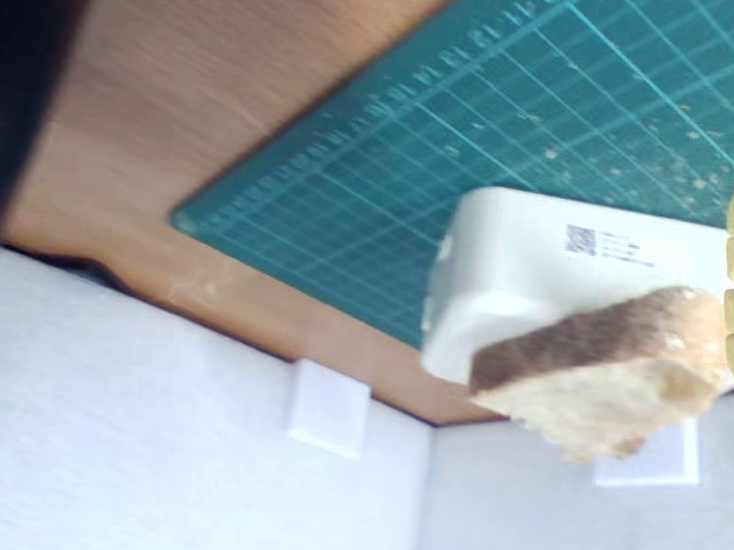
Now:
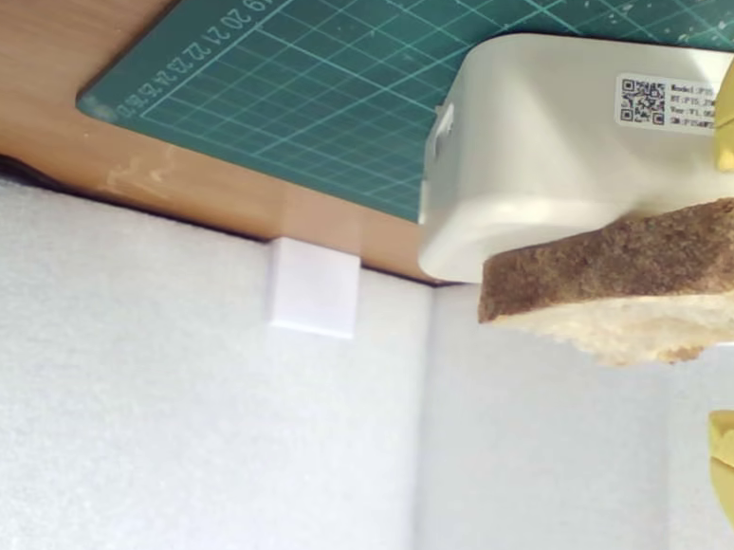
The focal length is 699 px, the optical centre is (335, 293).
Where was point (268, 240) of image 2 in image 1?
[293, 360]
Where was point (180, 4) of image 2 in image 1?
[265, 150]
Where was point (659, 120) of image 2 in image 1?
[592, 253]
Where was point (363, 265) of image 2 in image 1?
[373, 395]
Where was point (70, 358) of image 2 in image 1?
[116, 436]
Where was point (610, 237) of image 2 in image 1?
[557, 328]
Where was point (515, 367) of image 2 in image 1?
[507, 496]
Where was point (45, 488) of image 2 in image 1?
[77, 549]
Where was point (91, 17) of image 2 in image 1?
[199, 156]
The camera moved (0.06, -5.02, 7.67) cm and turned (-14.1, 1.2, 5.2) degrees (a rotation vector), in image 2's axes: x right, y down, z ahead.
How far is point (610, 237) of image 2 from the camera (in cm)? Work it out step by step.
Same point in image 1: (557, 328)
Lens distortion: small
With the camera's turn undone = (557, 328) rotated by (14.1, -1.2, -5.2) degrees = (540, 135)
Disparity in y = 135 - 237 = -102 px
Pixels from centre = 135 - 293 = -158 px
Depth = (focal length * move down - pixels from centre * move ahead) / disparity = (699 * (-5.02) - (-158) * 7.67) / (-102) = (-3508.98 - (-1211.86)) / (-102) = -2297.12 / (-102) = 22.5 cm
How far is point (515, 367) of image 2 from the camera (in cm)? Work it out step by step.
Same point in image 1: (507, 496)
Lens distortion: small
With the camera's turn undone = (507, 496) rotated by (14.1, -1.2, -5.2) degrees = (495, 303)
Disparity in y = 303 - 367 = -64 px
Pixels from centre = 303 - 293 = 10 px
Depth = (focal length * move down - pixels from centre * move ahead) / disparity = (699 * (-5.02) - 10 * 7.67) / (-64) = (-3508.98 - 76.7) / (-64) = -3585.68 / (-64) = 56.0 cm
